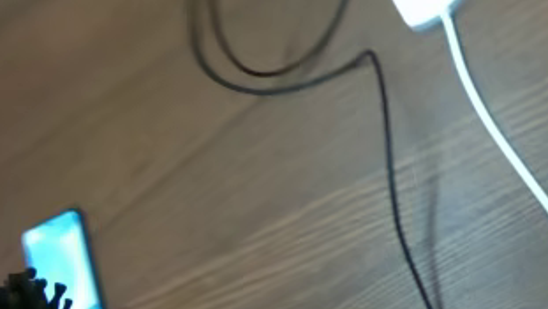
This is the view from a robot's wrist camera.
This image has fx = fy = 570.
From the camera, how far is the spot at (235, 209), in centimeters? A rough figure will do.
56 cm
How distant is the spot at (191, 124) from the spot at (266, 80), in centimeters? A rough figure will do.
9 cm
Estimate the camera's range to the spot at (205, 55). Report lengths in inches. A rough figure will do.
23 in
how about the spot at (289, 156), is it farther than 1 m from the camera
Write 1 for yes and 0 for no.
0
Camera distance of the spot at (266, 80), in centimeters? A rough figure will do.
56 cm
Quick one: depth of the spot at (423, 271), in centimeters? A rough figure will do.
48 cm
